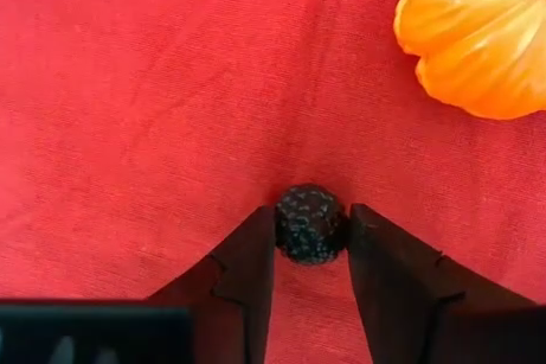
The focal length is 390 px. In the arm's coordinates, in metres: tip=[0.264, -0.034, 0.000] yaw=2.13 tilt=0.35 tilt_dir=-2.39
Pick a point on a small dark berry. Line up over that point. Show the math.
Small dark berry: pixel (309, 222)
Where the gripper would land: (300, 221)
Offset right in the image ≈ 0.002 m
Offset up in the image ≈ 0.003 m
Image right, in the arm's axes = (cos(yaw), sin(yaw)) = (cos(2.13), sin(2.13)) = (-0.531, 0.848)
Image up, in the arm's axes = (-sin(yaw), cos(yaw)) = (-0.848, -0.531)
Move = offset right · image right + offset up · image up = 0.002 · (-0.531, 0.848) + 0.003 · (-0.848, -0.531) = (-0.004, 0.000) m
Goal = tip + move = (0.264, -0.034) + (-0.004, 0.000) = (0.260, -0.034) m
Distance to move = √((-0.004)² + 0.000²) = 0.004 m
Lined up before moving (within 0.02 m)? 0.004 < 0.02, so yes
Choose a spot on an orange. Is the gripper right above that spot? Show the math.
Orange: pixel (522, 20)
Where the gripper would land: (300, 221)
Offset right in the image ≈ 0.043 m
Offset up in the image ≈ 0.045 m
Image right, in the arm's axes = (cos(yaw), sin(yaw)) = (cos(2.13), sin(2.13)) = (-0.531, 0.848)
Image up, in the arm's axes = (-sin(yaw), cos(yaw)) = (-0.848, -0.531)
Move = offset right · image right + offset up · image up = 0.043 · (-0.531, 0.848) + 0.045 · (-0.848, -0.531) = (-0.061, 0.013) m
Goal = tip + move = (0.264, -0.034) + (-0.061, 0.013) = (0.203, -0.021) m
Distance to move = √((-0.061)² + 0.013²) = 0.062 m
Lined up (within 0.02 m)? 0.062 ≥ 0.02, so no
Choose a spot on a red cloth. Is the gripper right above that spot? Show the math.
Red cloth: pixel (97, 115)
Where the gripper would land: (300, 221)
Offset right in the image ≈ -0.061 m
Offset up in the image ≈ 0.031 m
Image right, in the arm's axes = (cos(yaw), sin(yaw)) = (cos(2.13), sin(2.13)) = (-0.531, 0.848)
Image up, in the arm's axes = (-sin(yaw), cos(yaw)) = (-0.848, -0.531)
Move = offset right · image right + offset up · image up = -0.061 · (-0.531, 0.848) + 0.031 · (-0.848, -0.531) = (0.006, -0.068) m
Goal = tip + move = (0.264, -0.034) + (0.006, -0.068) = (0.270, -0.102) m
Distance to move = √(0.006² + (-0.068)²) = 0.068 m
Lined up (within 0.02 m)? 0.068 ≥ 0.02, so no
